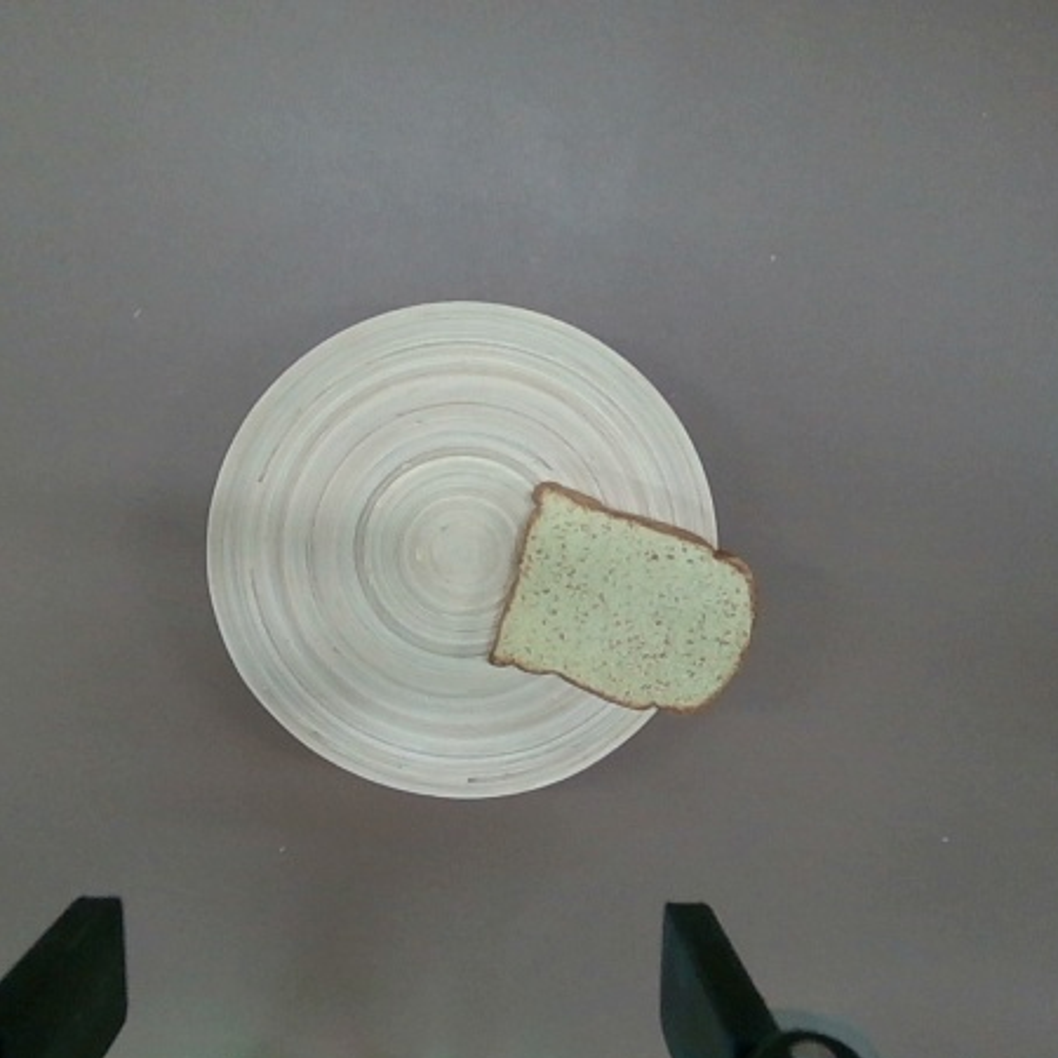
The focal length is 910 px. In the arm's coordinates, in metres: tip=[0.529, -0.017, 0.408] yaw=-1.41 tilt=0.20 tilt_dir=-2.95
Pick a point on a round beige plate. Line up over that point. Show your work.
Round beige plate: at (384, 469)
Spot straight below the gripper: (434, 486)
Offset right in the image: about -0.030 m
Offset up in the image: about 0.011 m
Image right, in the arm's axes = (cos(yaw), sin(yaw)) = (cos(-1.41), sin(-1.41)) = (0.160, -0.987)
Image up, in the arm's axes = (-sin(yaw), cos(yaw)) = (0.987, 0.160)
Move = offset right * image right + offset up * image up = -0.030 * (0.160, -0.987) + 0.011 * (0.987, 0.160) = (0.006, 0.031) m
New position = tip + move = (0.529, -0.017) + (0.006, 0.031) = (0.535, 0.014) m
Distance to move = sqrt(0.006^2 + 0.031^2) = 0.032 m
Lined up before moving (within 0.02 m)? 0.032 >= 0.02, so no
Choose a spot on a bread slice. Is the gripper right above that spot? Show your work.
Bread slice: at (624, 605)
Spot straight below the gripper: (434, 486)
Offset right in the image: about 0.111 m
Offset up in the image: about -0.066 m
Image right, in the arm's axes = (cos(yaw), sin(yaw)) = (cos(-1.41), sin(-1.41)) = (0.160, -0.987)
Image up, in the arm's axes = (-sin(yaw), cos(yaw)) = (0.987, 0.160)
Move = offset right * image right + offset up * image up = 0.111 * (0.160, -0.987) + (-0.066) * (0.987, 0.160) = (-0.047, -0.120) m
New position = tip + move = (0.529, -0.017) + (-0.047, -0.120) = (0.482, -0.137) m
Distance to move = sqrt((-0.047)^2 + (-0.120)^2) = 0.129 m
Lined up (within 0.02 m)? 0.129 >= 0.02, so no
